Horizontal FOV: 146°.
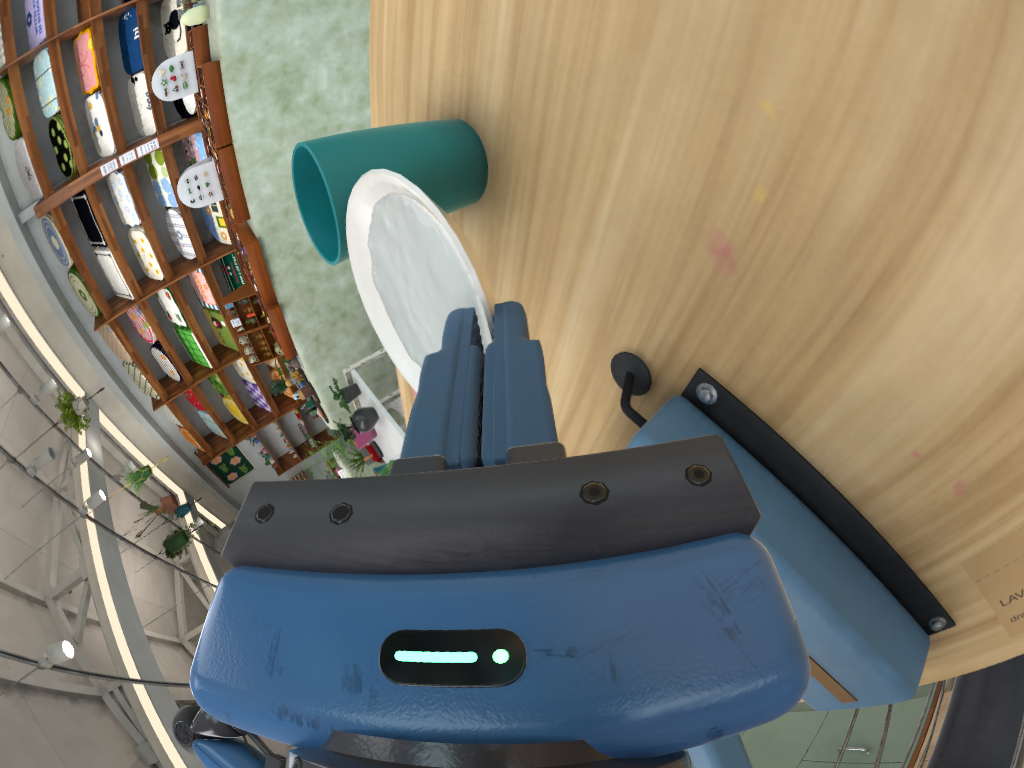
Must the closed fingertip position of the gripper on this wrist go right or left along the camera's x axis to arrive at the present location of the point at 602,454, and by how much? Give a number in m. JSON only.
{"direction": "right", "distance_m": 0.024}

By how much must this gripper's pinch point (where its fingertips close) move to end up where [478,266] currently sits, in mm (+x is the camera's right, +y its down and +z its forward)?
(-4, -24, -13)

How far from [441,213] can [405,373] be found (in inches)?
5.03

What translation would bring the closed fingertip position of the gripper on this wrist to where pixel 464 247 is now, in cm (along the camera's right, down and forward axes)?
(-0.8, -2.8, -2.2)

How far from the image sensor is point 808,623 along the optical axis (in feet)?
0.560

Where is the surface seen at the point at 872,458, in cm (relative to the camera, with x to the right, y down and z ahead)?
(20.4, 4.2, 16.0)

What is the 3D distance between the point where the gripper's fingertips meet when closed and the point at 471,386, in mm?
50

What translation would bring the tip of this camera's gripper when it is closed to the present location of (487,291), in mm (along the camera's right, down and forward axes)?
(-1, -15, -12)

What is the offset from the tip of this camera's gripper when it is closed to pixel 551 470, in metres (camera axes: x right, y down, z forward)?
(0.015, 0.032, -0.086)

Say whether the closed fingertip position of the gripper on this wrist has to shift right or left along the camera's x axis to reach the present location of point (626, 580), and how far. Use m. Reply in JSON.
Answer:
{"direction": "right", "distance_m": 0.023}

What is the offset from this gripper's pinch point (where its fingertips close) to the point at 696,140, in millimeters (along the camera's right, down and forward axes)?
(102, -105, 11)

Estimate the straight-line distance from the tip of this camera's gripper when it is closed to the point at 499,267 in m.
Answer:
0.205

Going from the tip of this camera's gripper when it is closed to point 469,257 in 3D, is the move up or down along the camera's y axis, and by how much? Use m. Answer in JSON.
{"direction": "up", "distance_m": 0.025}

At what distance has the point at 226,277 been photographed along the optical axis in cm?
340.5

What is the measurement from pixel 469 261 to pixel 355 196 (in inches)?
3.63

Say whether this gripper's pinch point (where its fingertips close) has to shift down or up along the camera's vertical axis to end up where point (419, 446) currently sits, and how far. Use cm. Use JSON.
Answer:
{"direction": "down", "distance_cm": 3.2}

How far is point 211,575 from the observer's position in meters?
3.837

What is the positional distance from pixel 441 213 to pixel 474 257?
0.068 feet

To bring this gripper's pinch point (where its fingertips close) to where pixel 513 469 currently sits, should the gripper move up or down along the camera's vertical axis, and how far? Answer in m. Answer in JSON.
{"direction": "down", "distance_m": 0.032}

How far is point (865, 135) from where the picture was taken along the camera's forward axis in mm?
99
